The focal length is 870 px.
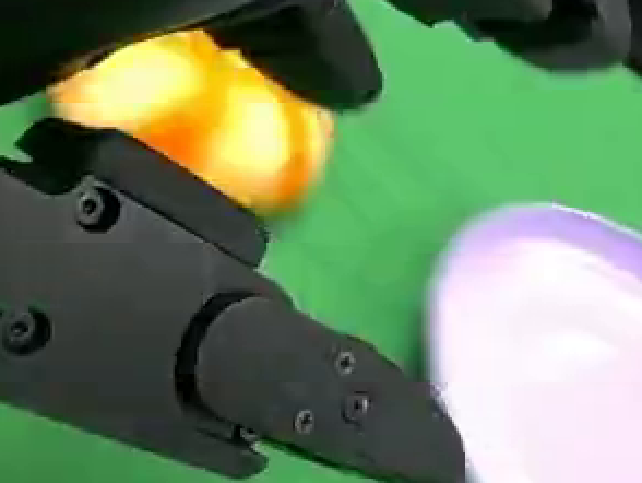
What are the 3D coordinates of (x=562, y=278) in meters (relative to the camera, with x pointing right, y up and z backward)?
(0.110, -0.017, -0.384)

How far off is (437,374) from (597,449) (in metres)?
0.082

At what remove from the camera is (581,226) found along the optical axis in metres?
0.391

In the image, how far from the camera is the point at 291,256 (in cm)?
33.1

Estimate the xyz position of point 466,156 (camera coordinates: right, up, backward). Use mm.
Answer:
(72, 42, -419)

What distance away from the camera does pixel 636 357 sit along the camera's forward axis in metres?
0.374

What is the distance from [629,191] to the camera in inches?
18.40

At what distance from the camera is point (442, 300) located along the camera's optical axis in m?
0.325

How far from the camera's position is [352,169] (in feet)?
1.236

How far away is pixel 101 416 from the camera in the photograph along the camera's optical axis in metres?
0.099

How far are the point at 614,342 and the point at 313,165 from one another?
16.0 centimetres

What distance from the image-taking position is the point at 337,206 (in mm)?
359

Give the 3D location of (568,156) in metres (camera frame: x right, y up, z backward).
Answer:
(0.137, 0.047, -0.461)

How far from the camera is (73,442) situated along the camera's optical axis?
10.10 inches
